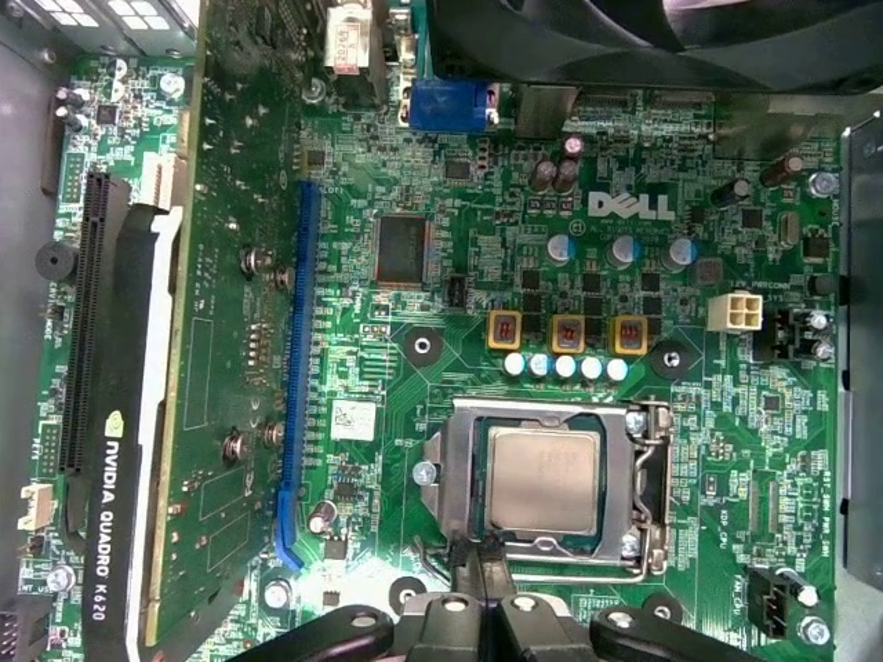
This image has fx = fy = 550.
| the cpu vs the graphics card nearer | the graphics card |
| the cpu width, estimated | 3.1 centimeters |
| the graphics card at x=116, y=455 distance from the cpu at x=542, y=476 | 10.8 centimeters |
